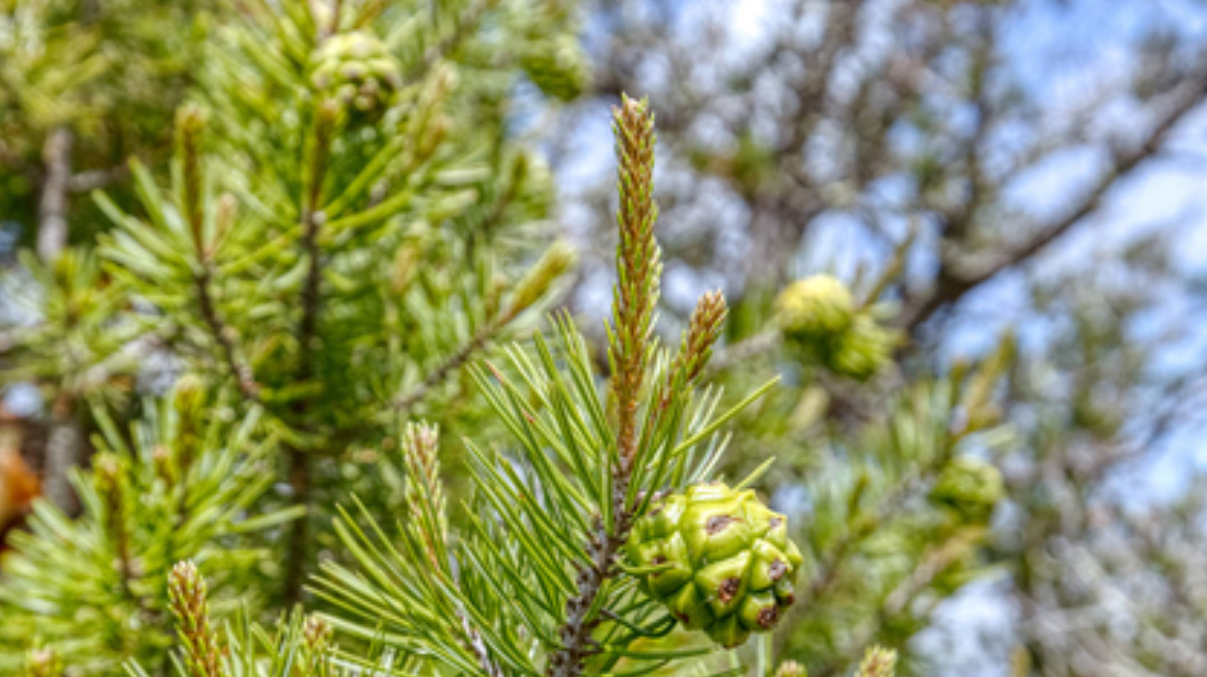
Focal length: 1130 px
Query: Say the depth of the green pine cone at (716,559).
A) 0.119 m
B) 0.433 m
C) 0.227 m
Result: C
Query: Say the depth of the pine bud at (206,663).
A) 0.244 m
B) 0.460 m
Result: A
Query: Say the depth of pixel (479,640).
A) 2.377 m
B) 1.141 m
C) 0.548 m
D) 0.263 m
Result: D
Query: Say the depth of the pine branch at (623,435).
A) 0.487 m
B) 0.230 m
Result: B
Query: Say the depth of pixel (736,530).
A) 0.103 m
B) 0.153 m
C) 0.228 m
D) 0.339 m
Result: C
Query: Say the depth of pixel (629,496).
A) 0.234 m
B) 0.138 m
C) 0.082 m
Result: A
